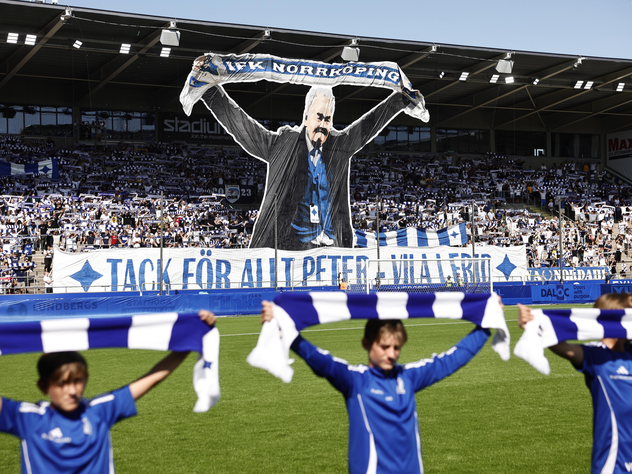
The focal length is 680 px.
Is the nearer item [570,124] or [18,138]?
[18,138]

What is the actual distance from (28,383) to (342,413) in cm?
561

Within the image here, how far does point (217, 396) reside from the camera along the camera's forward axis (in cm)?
366

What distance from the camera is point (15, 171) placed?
3484cm

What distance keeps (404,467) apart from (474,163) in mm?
47316

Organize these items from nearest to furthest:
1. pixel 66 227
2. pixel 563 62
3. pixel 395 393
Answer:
pixel 395 393
pixel 66 227
pixel 563 62

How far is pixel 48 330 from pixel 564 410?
733 cm

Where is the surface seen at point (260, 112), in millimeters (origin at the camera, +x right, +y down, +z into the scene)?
(-3731, -8334, 45664)

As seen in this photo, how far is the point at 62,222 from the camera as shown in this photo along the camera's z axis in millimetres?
31086

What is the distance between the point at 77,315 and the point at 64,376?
18572mm

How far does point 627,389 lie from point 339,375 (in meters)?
1.72

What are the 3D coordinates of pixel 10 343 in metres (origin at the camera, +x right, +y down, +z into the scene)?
(-1.58, 0.55, 3.51)

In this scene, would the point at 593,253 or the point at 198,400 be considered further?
the point at 593,253

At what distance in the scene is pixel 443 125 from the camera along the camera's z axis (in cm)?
5095

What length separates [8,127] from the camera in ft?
133

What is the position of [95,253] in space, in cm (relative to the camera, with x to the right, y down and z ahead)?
(-888, 67, 2738)

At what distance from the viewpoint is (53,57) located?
36091 millimetres

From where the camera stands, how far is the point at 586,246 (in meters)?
36.7

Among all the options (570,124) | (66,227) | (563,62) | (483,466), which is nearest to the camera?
(483,466)

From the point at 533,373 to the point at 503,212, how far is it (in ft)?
96.7

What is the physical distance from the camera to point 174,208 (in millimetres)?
34296

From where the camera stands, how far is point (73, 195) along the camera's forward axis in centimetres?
3374

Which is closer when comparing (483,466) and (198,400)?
(198,400)
